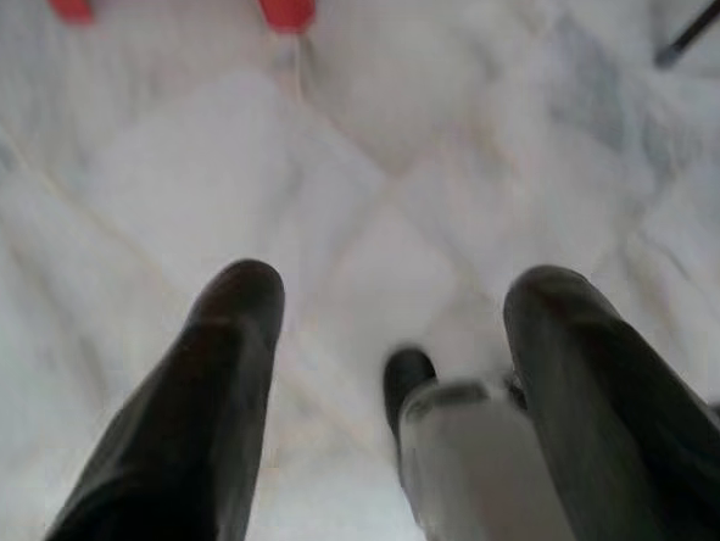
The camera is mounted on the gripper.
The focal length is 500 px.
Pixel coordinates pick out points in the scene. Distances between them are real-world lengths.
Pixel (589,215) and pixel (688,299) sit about 18 centimeters from each other.
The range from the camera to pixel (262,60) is 64 centimeters.
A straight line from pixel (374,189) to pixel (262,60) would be 22 centimeters long.
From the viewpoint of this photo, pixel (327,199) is 64 centimeters away.
